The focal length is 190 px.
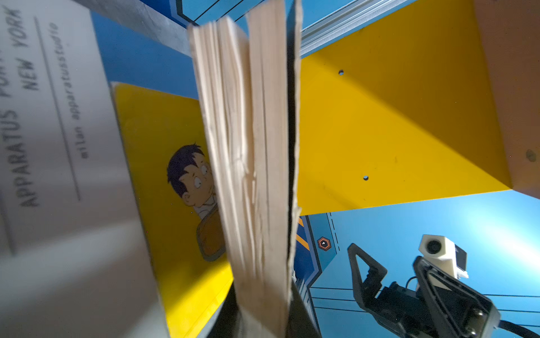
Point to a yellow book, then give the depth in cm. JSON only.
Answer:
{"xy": [163, 163], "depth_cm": 11.5}

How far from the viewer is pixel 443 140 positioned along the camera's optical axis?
20.4 cm

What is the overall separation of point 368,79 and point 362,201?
0.14 metres

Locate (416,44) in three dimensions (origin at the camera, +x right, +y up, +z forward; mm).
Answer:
(166, 122, 204)

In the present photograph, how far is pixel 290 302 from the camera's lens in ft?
0.23

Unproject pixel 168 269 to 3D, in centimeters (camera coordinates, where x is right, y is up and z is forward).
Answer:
(-5.2, -5.4, 10.5)

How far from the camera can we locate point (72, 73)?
0.08m

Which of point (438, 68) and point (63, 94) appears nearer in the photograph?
point (63, 94)

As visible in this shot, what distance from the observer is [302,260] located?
0.69 metres

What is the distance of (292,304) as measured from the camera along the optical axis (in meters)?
0.07

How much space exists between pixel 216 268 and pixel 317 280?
66.7 cm

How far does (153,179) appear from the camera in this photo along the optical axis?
108 millimetres

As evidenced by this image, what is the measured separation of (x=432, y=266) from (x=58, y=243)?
0.29 meters

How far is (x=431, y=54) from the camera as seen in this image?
0.20 metres

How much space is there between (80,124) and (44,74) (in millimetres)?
19

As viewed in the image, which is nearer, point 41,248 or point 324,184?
point 41,248

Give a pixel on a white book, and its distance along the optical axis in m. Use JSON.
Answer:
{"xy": [58, 146], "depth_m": 0.071}

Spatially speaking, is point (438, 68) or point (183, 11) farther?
point (183, 11)

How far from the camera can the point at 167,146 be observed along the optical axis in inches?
4.74
